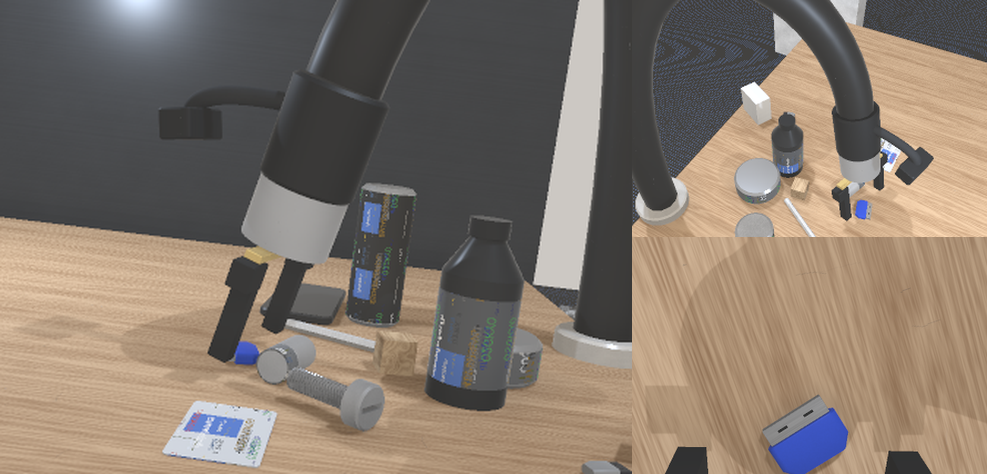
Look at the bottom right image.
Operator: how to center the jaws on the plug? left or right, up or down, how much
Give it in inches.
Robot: Slide 0.2 in to the right and 0.3 in up.
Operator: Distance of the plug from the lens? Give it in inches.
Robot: Somewhere near 6.2 in.
